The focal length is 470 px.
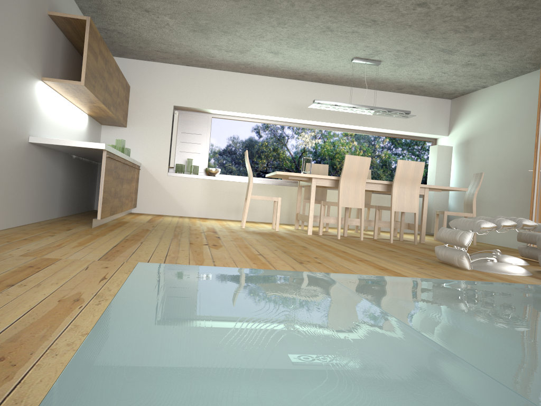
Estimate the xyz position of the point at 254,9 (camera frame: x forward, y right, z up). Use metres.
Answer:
(5.09, -0.18, 1.95)

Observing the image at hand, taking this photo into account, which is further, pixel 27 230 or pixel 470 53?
pixel 470 53

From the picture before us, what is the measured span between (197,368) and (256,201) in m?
6.68

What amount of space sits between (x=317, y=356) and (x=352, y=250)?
310cm

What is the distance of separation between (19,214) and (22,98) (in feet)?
3.32

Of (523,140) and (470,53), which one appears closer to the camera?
(470,53)

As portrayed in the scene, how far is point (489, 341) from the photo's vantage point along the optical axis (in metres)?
1.64

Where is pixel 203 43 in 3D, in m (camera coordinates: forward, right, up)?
(6.39, -0.92, 1.99)

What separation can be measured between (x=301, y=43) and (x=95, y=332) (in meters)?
5.31

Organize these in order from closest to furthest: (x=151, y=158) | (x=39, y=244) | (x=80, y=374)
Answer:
(x=80, y=374) < (x=39, y=244) < (x=151, y=158)

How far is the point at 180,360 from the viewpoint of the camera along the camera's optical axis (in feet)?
3.98

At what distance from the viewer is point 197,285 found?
2.20 meters

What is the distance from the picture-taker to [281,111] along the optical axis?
26.0ft

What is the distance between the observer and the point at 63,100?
5.15 meters

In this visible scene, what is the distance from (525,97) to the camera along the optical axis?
21.5ft

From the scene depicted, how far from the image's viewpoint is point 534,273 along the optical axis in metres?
3.77

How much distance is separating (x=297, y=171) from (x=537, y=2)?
4736 millimetres

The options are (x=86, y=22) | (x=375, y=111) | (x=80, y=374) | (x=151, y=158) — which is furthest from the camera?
(x=151, y=158)

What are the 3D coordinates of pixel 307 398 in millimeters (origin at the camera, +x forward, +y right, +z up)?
(1048, 82, -468)

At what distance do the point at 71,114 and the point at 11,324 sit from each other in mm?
4603

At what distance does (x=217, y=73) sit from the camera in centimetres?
774

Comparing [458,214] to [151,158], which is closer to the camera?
[458,214]

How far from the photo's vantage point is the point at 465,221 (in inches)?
151
